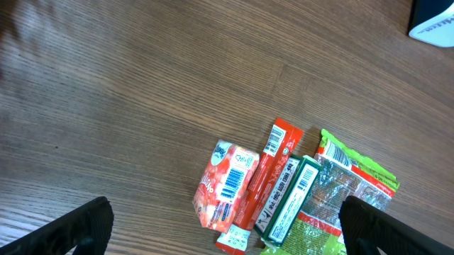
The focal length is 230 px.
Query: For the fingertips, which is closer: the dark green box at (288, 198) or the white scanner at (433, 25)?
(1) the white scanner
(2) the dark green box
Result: (2)
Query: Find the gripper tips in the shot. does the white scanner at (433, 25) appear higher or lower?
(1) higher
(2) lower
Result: (1)
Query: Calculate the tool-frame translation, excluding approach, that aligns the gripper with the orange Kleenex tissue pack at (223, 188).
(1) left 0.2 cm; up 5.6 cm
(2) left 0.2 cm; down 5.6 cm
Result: (2)
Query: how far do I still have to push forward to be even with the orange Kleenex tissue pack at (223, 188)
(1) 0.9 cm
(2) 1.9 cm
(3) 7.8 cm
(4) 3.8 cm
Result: (3)
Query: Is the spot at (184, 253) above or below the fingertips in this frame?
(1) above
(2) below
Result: (2)
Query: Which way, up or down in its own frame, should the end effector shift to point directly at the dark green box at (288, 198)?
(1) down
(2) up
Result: (1)
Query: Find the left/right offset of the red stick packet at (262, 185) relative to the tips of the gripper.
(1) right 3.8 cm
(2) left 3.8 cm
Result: (1)
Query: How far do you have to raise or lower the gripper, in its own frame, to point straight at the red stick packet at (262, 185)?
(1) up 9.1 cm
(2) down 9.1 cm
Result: (2)
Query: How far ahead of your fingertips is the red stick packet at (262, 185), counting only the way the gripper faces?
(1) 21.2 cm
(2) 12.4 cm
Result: (2)
